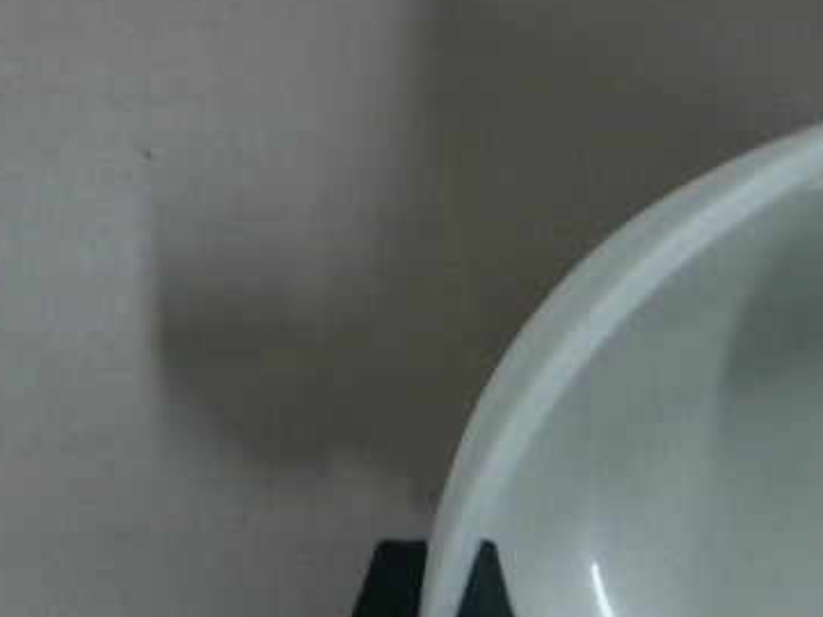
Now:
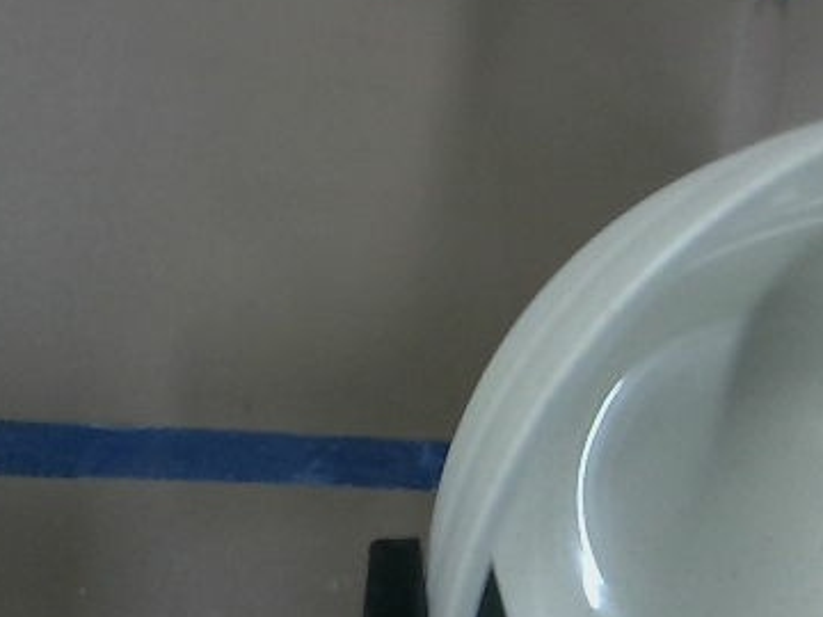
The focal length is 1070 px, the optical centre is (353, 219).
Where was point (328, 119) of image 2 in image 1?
out of view
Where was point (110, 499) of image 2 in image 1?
out of view
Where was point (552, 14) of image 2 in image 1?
out of view
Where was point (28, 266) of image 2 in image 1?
out of view
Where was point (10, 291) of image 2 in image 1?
out of view
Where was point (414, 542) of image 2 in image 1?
on the gripper
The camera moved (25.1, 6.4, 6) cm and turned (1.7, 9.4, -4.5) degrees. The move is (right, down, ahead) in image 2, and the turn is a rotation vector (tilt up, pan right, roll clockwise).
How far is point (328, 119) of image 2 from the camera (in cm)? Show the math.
Match in image 1: out of view, so can't triangulate
Estimated depth ≈ 19.5 cm
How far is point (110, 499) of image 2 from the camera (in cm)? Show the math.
Match in image 1: out of view, so can't triangulate
Estimated depth ≈ 20.3 cm
